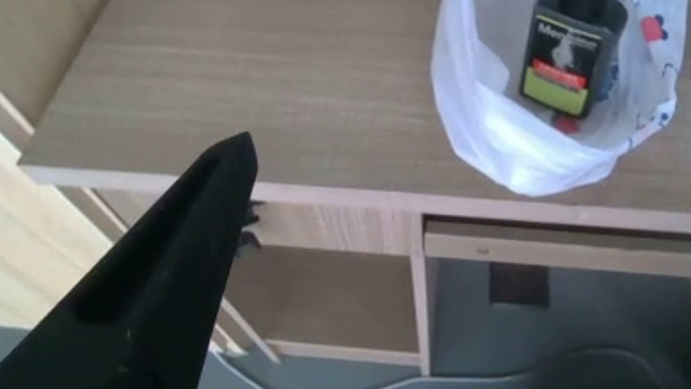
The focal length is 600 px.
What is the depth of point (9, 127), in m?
0.49
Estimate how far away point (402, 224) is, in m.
0.52
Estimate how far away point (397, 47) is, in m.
0.53
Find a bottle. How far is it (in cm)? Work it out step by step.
Position in the image: (578, 16)
Edges: (532, 20), (616, 43)
Size in pixels = √((616 − 532)² + (43 − 20)²) = 87 px
Actual size ≈ 6.0 cm
Distance = focal length × actual size / size in pixels = 600 × 6.0 / 87 = 41.4 cm
